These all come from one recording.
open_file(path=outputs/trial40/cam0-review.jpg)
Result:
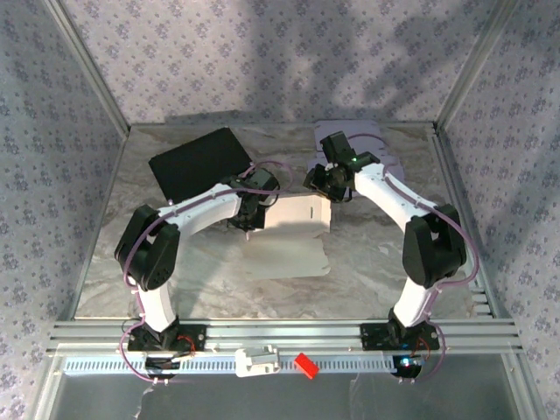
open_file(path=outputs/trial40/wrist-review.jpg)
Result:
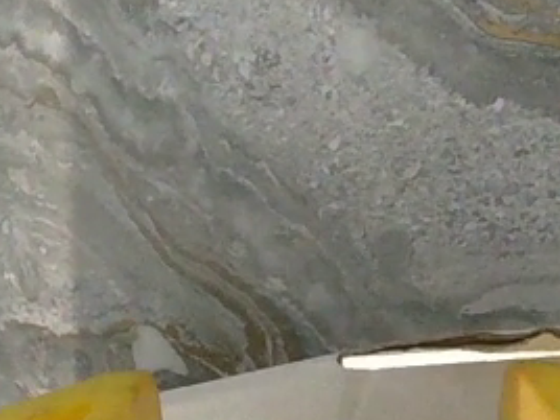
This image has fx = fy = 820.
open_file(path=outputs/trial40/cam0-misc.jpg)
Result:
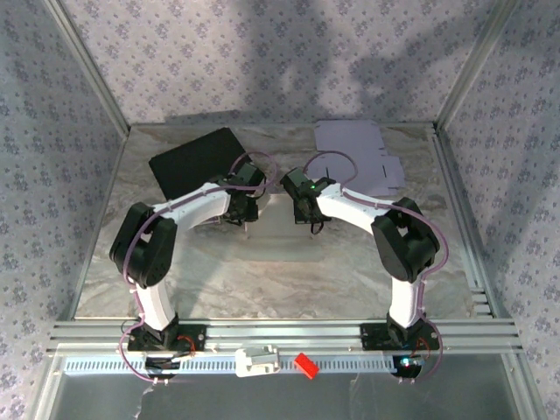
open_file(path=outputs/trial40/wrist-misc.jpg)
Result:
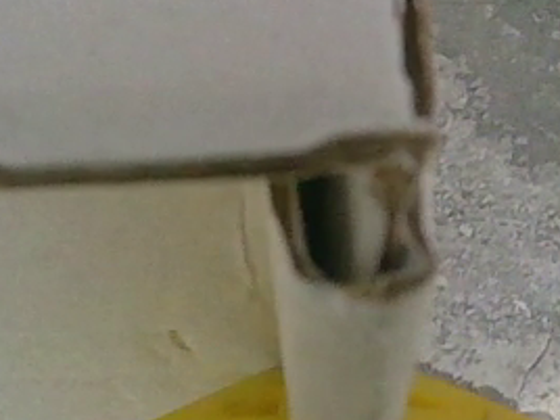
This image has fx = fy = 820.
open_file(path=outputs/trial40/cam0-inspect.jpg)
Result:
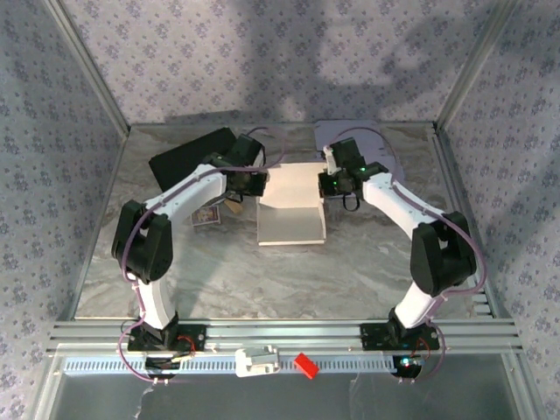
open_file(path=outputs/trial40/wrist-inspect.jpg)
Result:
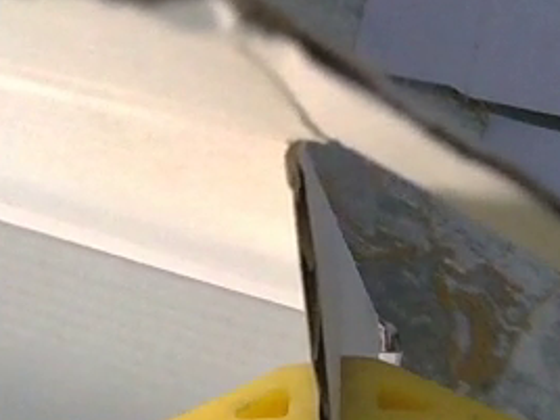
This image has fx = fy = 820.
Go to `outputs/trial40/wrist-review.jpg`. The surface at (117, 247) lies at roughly twenty-seven centimetres from the camera.
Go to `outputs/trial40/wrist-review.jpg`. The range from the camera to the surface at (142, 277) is twenty-seven centimetres.
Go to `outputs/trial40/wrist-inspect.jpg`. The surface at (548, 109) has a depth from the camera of twenty centimetres.
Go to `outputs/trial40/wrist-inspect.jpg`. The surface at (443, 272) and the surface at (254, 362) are five centimetres apart.
